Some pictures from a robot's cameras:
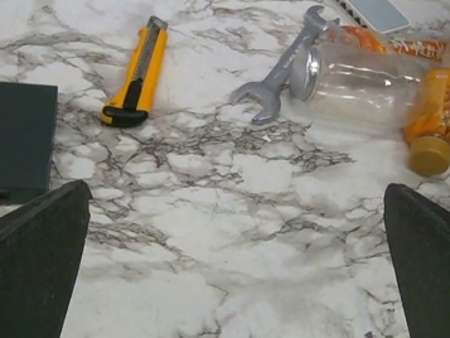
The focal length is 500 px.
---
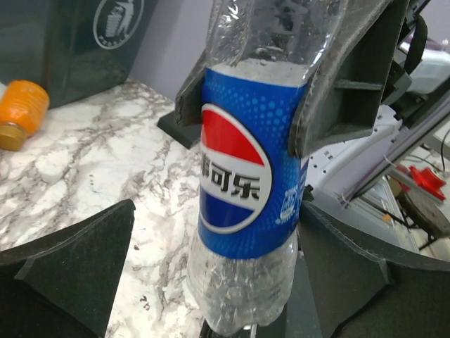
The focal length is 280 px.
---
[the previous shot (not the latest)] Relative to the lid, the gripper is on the left.
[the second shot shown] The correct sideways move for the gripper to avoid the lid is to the right.
